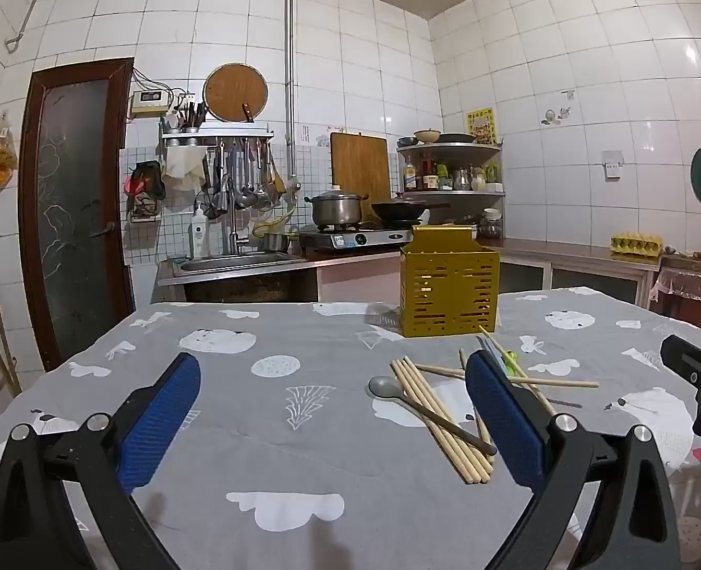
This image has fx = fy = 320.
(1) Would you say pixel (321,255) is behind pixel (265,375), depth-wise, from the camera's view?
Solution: Yes
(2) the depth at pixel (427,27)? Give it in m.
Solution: Somewhere near 2.13 m.
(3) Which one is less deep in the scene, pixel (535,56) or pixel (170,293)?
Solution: Should be pixel (170,293).
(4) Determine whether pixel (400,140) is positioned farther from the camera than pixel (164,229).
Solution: Yes
